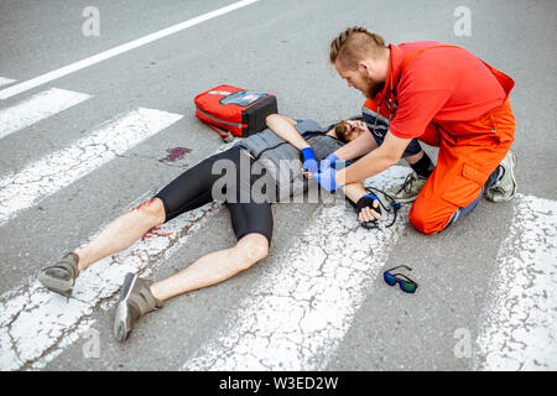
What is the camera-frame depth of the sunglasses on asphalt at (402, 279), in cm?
284.6
